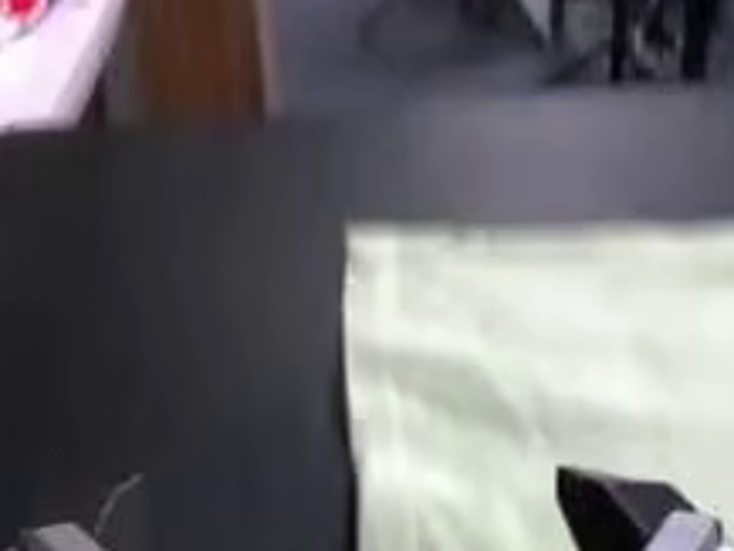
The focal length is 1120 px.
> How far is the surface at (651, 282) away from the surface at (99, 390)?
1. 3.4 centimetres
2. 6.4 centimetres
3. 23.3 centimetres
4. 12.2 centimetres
3. 23.3 centimetres
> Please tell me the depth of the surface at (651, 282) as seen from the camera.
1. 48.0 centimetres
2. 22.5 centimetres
1. 48.0 centimetres
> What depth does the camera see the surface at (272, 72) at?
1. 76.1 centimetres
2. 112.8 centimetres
2. 112.8 centimetres
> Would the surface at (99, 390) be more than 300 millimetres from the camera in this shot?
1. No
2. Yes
2. Yes
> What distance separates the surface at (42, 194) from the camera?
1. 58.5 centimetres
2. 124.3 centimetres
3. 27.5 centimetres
1. 58.5 centimetres
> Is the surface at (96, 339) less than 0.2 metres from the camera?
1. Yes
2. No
2. No
